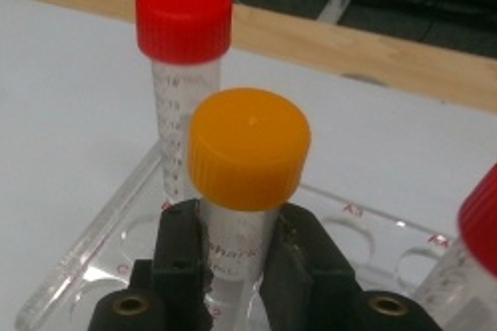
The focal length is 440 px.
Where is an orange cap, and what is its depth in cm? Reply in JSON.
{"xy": [248, 130], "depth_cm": 6.0}
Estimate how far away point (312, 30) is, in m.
0.354
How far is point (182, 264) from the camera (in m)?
0.077
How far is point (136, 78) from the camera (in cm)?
28.4
